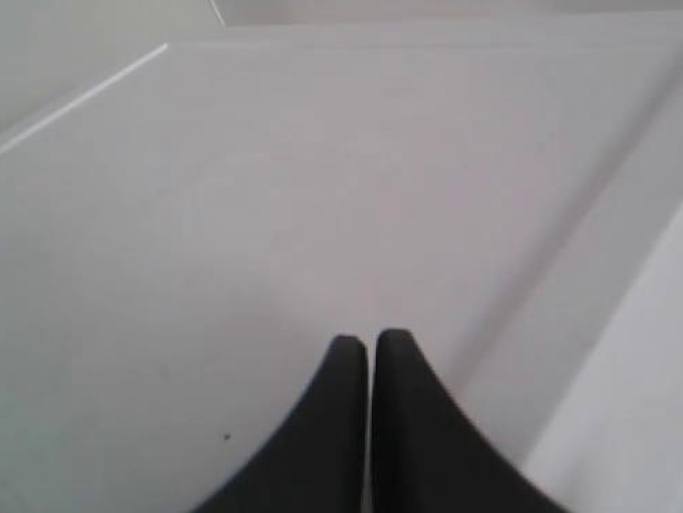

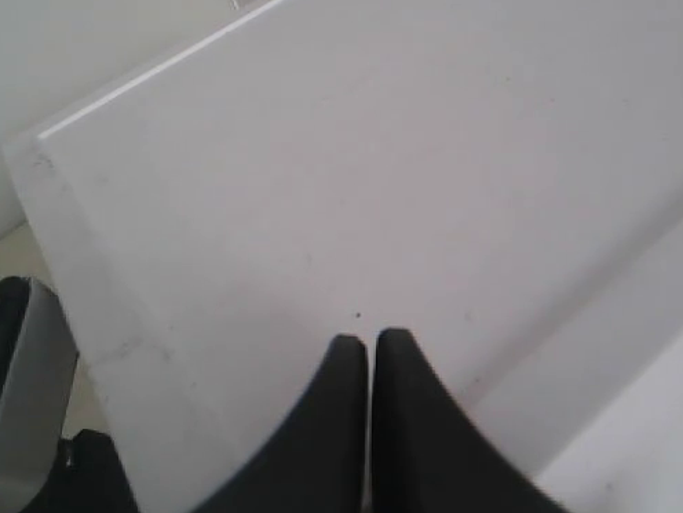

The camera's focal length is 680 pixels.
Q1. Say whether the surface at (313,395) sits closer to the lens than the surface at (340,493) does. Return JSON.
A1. {"value": false}

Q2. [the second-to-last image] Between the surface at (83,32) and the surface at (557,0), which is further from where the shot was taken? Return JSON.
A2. {"value": "surface at (83,32)"}

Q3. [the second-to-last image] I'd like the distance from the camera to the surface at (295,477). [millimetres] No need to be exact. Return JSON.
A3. {"value_mm": 76}

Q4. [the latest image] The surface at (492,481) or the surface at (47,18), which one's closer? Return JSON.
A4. {"value": "surface at (492,481)"}

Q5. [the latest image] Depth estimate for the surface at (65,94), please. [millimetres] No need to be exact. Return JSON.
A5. {"value_mm": 774}

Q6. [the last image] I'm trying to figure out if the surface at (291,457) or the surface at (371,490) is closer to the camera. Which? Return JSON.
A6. {"value": "surface at (291,457)"}

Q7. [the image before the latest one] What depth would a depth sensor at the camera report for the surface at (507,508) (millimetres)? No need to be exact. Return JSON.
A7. {"value_mm": 70}

